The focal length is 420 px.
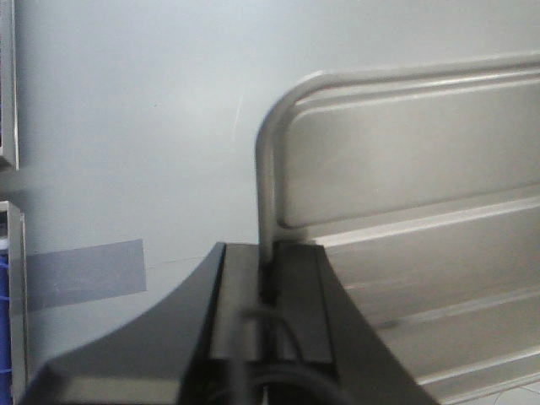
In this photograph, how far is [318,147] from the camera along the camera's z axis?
123 millimetres

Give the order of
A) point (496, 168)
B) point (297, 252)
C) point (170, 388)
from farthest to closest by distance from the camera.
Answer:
point (496, 168)
point (297, 252)
point (170, 388)

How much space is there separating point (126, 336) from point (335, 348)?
3.5cm

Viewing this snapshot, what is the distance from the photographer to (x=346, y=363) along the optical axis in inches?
2.71

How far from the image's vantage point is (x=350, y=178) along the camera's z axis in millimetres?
132

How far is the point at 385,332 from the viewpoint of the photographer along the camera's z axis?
6.24 inches

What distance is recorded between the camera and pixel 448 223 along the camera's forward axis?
155 mm

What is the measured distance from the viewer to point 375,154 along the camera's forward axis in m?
0.133

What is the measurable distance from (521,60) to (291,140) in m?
0.088

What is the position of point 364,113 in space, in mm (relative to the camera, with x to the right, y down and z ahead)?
(31, -21, 126)

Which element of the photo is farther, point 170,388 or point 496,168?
point 496,168

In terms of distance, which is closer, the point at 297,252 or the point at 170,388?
the point at 170,388

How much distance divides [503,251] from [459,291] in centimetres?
2.3

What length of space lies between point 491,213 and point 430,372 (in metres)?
0.065

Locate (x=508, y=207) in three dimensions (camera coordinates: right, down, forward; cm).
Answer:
(9.3, 0.9, 16.0)

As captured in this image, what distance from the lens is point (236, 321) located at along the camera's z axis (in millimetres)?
87

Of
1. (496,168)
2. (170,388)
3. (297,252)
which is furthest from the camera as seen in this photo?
(496,168)

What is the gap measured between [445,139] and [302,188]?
0.179 feet

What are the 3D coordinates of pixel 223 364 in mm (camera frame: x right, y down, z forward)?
(-7, 32, 75)

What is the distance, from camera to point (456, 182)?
0.492 feet

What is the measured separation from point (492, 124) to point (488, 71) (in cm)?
1.8

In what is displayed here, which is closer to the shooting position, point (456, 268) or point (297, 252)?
point (297, 252)

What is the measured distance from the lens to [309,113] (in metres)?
0.119
